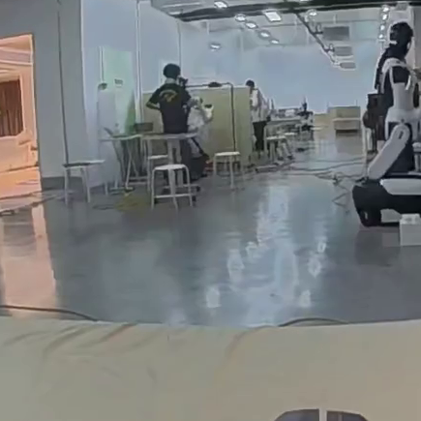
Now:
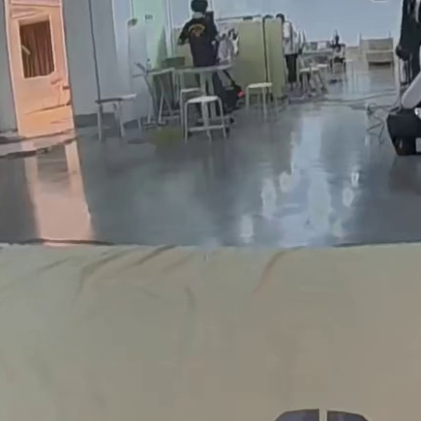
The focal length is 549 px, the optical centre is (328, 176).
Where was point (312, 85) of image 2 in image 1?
[279, 153]
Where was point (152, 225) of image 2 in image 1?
[117, 293]
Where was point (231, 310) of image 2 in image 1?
[193, 391]
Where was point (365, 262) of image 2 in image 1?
[328, 341]
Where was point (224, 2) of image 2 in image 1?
[193, 68]
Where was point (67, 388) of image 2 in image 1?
out of view
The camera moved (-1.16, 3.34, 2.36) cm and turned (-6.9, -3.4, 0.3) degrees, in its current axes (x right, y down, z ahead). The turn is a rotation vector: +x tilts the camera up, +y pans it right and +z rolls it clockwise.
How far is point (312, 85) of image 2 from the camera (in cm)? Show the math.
In image 1: (279, 153)
Lens distortion: small
With the camera's turn undone = (279, 153) rotated by (6.9, 3.4, -0.3) degrees = (311, 86)
Parallax in x = 311 - 312 = -1 px, too small to triangulate
Depth by eye: about 708.9 cm
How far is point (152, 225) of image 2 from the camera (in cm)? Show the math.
In image 1: (117, 293)
Lens distortion: too large to triangulate
Depth by eye: about 310.1 cm
